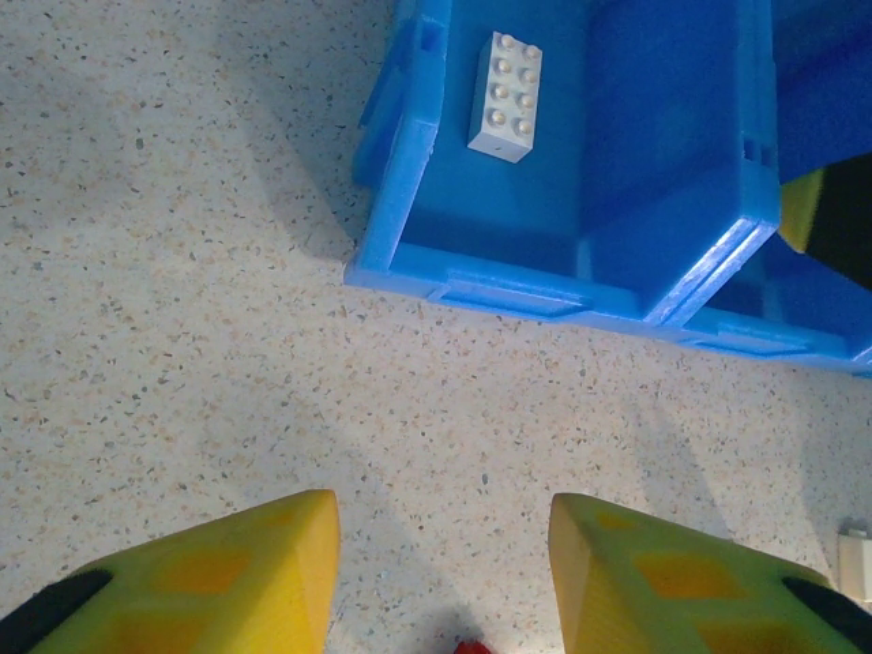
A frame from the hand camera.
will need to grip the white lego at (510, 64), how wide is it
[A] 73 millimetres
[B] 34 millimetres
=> [B] 34 millimetres
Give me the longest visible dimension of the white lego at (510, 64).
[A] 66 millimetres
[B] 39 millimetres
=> [A] 66 millimetres
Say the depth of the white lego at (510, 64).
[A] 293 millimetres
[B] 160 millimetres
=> [A] 293 millimetres
